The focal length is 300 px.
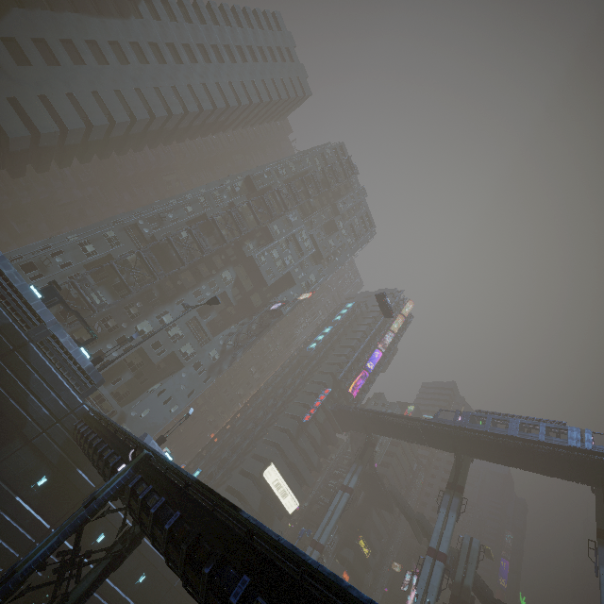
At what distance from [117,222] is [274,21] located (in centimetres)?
5842

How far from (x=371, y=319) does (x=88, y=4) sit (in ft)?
237

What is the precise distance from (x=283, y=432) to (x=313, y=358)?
20886 millimetres

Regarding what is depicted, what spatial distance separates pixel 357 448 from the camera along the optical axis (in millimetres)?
59719

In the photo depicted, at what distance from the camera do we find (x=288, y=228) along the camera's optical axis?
5694 centimetres

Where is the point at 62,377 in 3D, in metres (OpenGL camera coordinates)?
(-18.31, -5.74, -23.11)

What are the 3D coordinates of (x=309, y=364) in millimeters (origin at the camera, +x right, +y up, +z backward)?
(1572, -13936, -67062)

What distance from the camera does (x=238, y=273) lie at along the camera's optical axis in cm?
5172

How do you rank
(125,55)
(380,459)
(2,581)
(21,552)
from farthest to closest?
(380,459), (125,55), (21,552), (2,581)

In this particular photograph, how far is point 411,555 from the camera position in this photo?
3014 inches

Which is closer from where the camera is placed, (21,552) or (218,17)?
(21,552)

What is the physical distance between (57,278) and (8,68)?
2369 cm

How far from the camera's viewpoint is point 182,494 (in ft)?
35.0

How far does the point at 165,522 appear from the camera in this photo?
10.2 meters

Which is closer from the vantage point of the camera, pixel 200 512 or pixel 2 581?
pixel 200 512

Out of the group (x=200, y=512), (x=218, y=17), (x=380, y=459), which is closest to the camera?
(x=200, y=512)

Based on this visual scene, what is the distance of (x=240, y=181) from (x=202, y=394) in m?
47.3

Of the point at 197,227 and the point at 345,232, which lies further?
the point at 345,232

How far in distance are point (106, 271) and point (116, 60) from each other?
28.8 m

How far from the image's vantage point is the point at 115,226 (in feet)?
128

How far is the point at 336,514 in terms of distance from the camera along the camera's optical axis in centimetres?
4656

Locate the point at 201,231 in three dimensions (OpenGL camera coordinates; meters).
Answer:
(-16.35, 11.44, -49.12)

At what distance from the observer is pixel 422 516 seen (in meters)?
52.4
